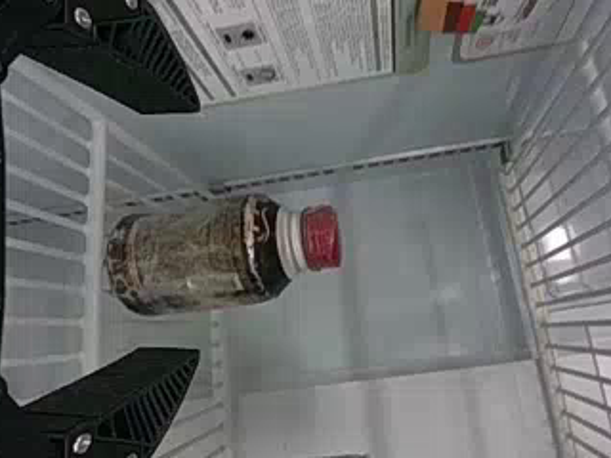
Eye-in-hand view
The range from the camera to the spot at (138, 388) is 13.7 centimeters.
The distance from the camera to the spot at (189, 48) is 22.3 centimeters.
Measured from the camera, the spot at (501, 260) is 36.4 centimeters away.
The camera is separated from the spot at (398, 163) by 37.7 centimeters.
The actual distance between the spot at (501, 260) and the spot at (138, 388) is close to 32.5 centimeters.
The range from the camera to the spot at (354, 235) is 39.9 centimeters.
The spot at (335, 361) is at a depth of 38.0 centimeters.
